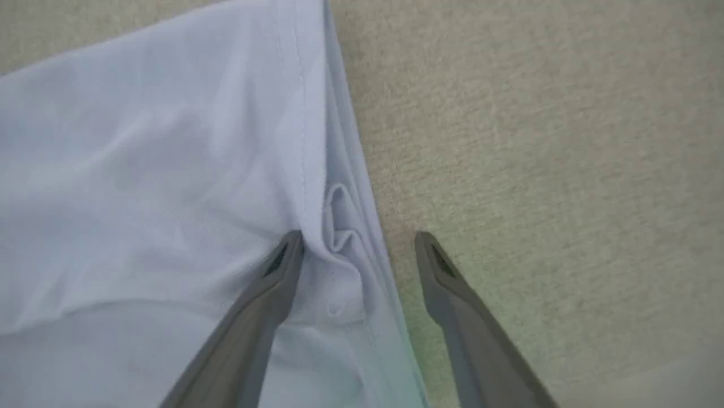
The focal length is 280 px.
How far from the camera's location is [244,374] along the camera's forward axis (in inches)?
2.41

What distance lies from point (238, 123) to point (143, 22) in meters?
0.073

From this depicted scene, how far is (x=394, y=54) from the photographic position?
110 mm

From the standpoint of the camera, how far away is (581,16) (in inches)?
4.29

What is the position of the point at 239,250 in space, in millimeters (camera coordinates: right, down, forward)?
(-45, 18, 104)

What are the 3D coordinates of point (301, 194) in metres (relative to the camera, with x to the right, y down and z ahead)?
(-0.021, -0.003, 0.100)

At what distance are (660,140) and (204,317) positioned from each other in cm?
18.9

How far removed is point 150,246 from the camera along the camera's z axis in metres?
0.104

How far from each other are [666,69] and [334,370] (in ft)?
0.582

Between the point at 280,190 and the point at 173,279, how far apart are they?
5.2 centimetres

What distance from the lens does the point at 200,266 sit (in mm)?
103

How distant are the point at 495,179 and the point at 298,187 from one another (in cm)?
7.4

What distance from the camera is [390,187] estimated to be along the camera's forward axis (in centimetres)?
10.8

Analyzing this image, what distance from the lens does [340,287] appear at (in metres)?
0.101

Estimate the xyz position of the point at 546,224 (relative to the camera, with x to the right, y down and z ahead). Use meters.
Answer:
(0.071, 0.008, 0.106)

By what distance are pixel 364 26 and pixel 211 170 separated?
0.083m

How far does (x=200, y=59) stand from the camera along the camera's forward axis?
0.342 feet

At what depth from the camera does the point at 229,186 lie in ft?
0.344
